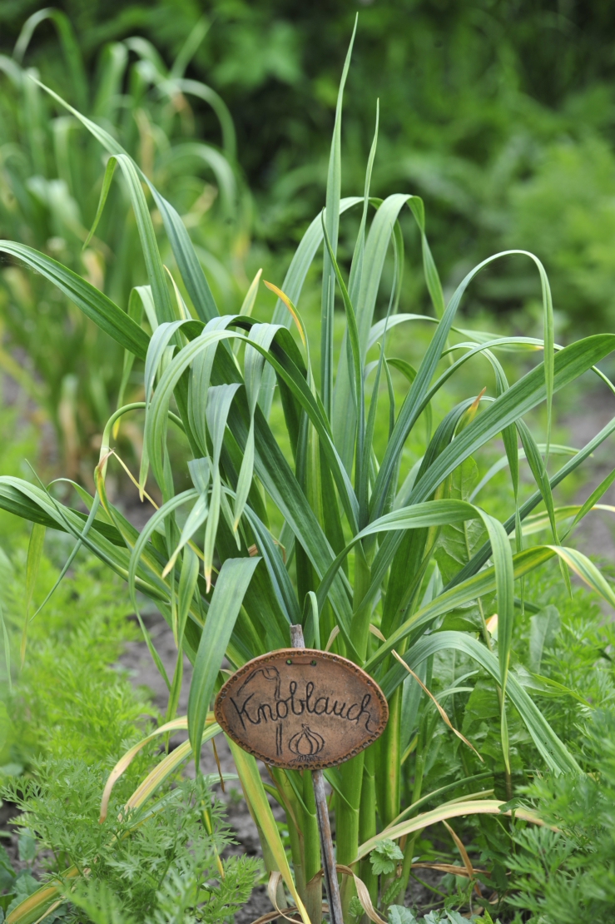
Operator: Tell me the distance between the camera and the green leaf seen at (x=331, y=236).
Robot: 37.1 inches
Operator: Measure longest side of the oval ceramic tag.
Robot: 5.0 inches
